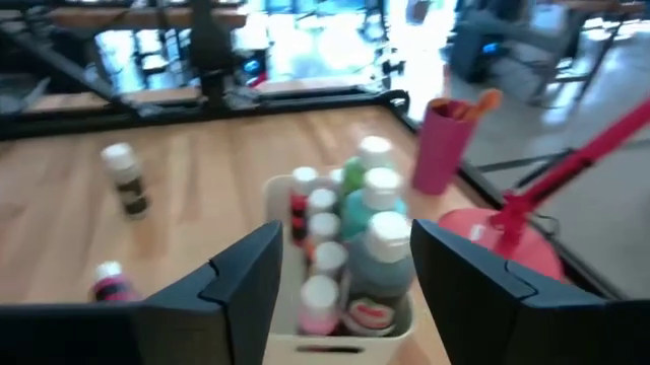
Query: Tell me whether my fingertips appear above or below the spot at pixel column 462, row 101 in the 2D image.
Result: below
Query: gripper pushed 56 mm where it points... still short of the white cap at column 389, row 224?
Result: yes
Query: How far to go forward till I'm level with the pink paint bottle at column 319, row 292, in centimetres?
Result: approximately 10.2 cm
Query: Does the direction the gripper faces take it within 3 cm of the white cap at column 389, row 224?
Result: no
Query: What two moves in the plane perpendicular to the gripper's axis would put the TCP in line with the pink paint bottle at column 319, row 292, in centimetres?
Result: left: 1.4 cm, down: 10.7 cm
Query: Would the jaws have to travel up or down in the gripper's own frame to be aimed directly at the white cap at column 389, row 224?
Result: down
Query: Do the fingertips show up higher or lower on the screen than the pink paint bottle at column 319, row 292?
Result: higher
